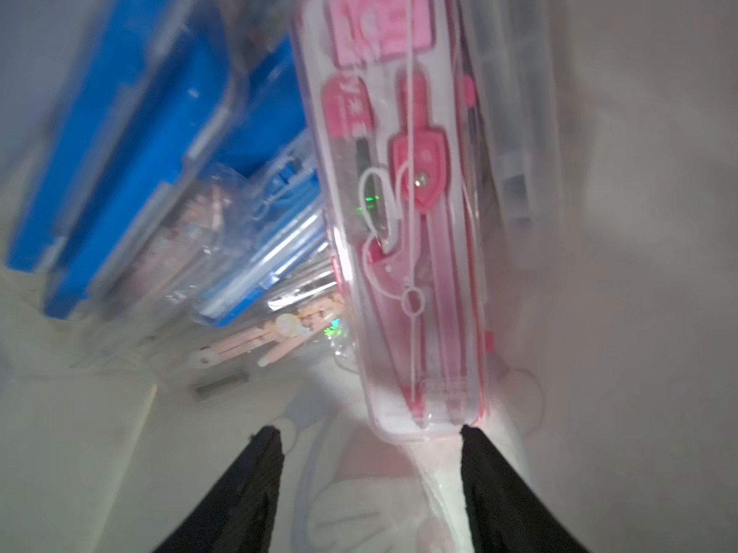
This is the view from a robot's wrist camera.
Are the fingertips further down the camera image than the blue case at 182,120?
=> Yes
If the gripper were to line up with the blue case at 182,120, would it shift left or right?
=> Left
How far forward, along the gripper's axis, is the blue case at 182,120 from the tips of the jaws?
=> About 4.9 centimetres
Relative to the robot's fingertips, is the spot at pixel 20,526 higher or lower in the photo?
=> Lower
